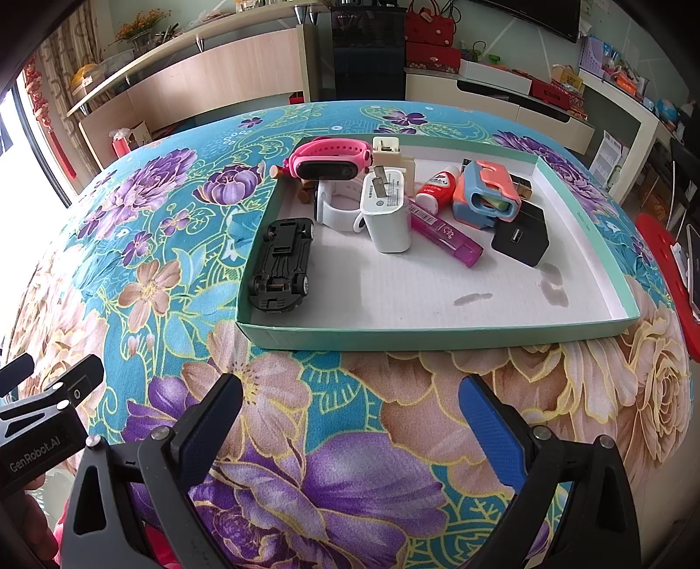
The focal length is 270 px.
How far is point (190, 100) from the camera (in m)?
1.044
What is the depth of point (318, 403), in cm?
13.9
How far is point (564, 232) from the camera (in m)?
0.202
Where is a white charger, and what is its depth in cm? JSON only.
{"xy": [387, 210], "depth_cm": 15.3}
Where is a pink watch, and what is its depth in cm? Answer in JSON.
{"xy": [329, 159], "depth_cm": 17.5}
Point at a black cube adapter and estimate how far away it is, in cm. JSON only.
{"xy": [521, 239], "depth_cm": 16.9}
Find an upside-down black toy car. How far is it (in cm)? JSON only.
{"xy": [283, 264], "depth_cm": 16.2}
